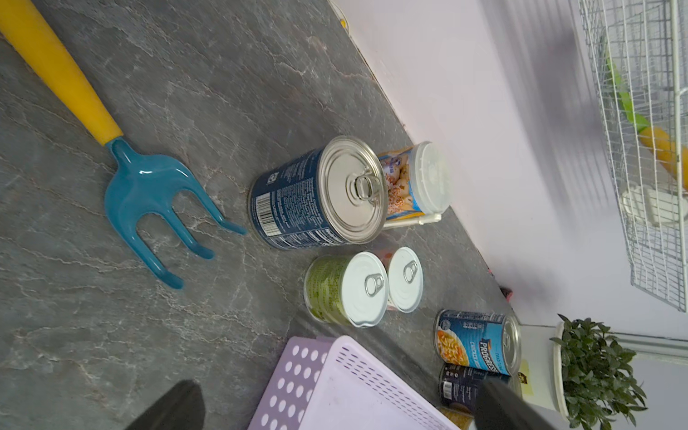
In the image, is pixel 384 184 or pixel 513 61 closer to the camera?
pixel 384 184

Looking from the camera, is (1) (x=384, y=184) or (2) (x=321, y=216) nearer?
(2) (x=321, y=216)

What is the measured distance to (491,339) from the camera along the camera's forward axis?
18.07 inches

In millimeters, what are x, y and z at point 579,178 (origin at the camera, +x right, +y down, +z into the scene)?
(397, -58, 533)

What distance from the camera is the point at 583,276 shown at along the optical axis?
0.692m

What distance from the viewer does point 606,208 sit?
558 millimetres

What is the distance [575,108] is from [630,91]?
20.7 cm

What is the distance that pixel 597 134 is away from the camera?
1.565 ft

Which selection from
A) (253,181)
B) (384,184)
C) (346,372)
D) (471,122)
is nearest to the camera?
(384,184)

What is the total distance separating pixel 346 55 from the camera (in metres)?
0.447

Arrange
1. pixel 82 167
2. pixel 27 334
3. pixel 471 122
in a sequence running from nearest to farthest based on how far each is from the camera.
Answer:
1. pixel 27 334
2. pixel 82 167
3. pixel 471 122

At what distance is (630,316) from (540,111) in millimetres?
587

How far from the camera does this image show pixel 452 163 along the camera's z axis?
59.2 cm

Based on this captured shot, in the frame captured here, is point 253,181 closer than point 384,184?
No

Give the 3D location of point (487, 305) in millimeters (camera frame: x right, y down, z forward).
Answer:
(328, 194, 707)

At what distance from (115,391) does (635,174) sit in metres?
0.512

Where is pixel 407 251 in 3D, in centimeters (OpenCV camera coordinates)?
(8.0, 4.4, 38.9)

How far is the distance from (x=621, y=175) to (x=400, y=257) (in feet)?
0.840

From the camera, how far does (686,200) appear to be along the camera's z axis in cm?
31.3

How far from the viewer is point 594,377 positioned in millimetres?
549

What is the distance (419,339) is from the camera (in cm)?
49.4

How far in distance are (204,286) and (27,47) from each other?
7.58 inches

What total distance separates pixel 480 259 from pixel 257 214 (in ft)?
1.915
